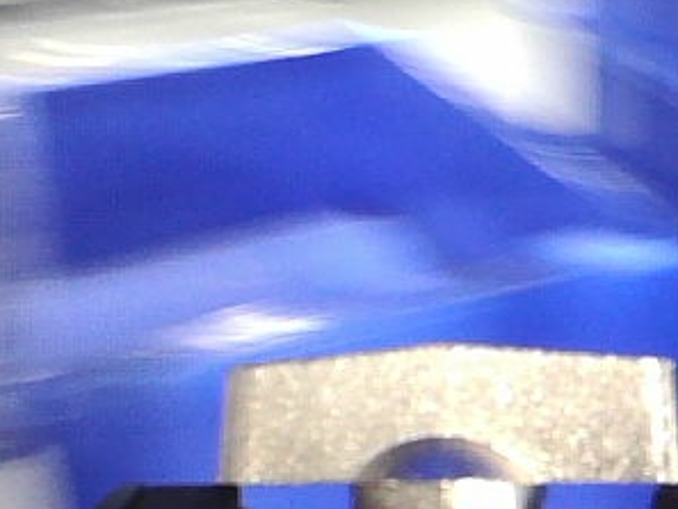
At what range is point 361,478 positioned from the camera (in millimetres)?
108

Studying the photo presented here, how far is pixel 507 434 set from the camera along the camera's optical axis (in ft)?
0.35

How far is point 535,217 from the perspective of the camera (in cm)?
74.7

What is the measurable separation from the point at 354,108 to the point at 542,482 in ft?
2.74

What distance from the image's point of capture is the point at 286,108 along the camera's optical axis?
92.7cm

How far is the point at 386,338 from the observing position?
1.707 feet

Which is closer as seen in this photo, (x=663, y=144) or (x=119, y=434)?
(x=119, y=434)

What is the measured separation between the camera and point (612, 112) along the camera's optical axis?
0.92 metres

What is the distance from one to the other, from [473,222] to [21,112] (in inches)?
14.00

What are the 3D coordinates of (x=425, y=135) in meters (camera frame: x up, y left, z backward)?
(0.093, -0.068, -0.882)

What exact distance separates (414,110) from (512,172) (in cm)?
14.9

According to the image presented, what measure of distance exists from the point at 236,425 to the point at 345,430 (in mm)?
12

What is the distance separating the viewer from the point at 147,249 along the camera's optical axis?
89.9cm

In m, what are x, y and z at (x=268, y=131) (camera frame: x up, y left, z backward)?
(0.101, 0.058, -0.927)

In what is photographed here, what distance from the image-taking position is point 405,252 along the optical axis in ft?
2.93

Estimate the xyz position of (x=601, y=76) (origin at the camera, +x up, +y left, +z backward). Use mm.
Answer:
(149, -219, -928)

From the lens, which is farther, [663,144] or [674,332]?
[663,144]

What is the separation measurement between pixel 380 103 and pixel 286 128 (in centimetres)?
8.0

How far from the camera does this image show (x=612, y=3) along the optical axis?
2.911 ft
